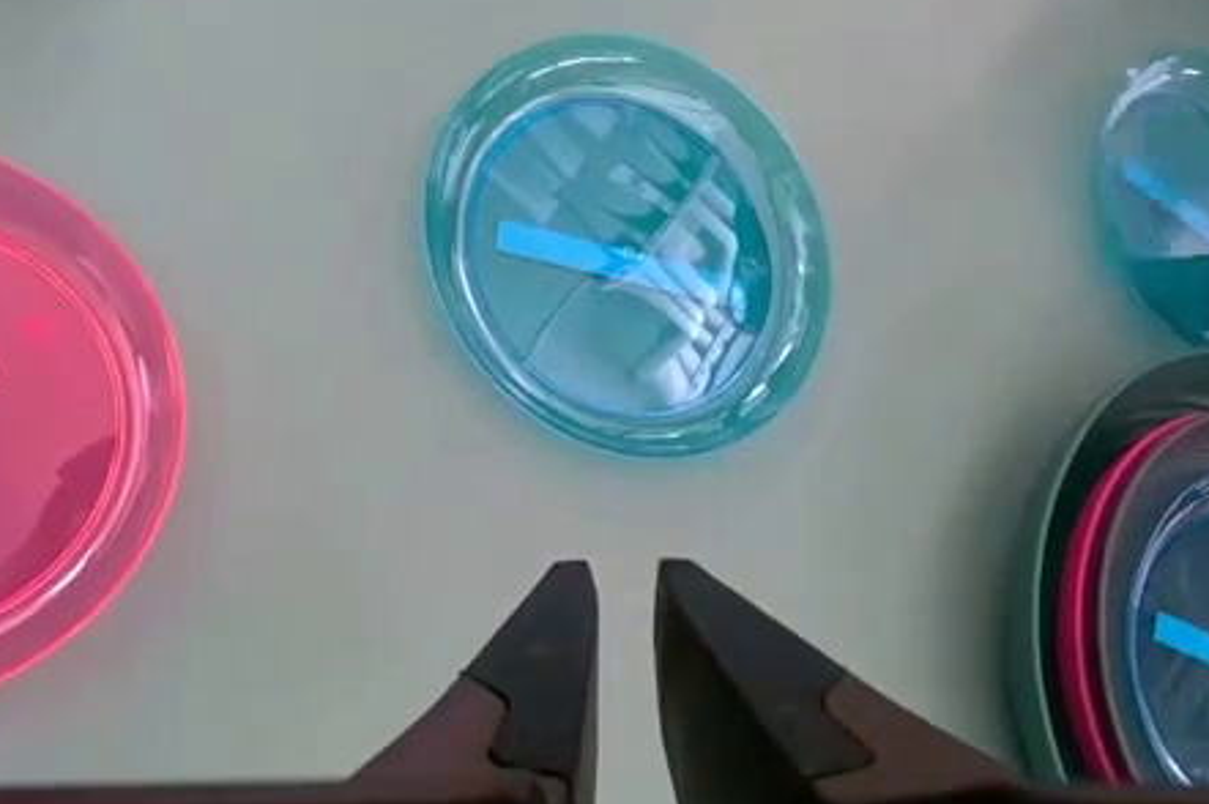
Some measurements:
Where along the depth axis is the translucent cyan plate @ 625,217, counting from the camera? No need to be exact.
34 cm
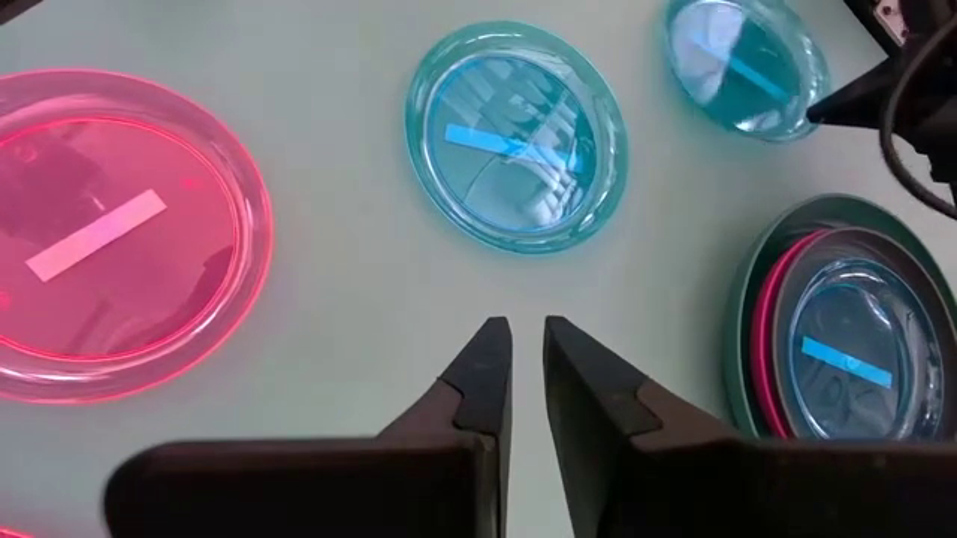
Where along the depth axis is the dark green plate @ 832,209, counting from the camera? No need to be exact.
38 cm
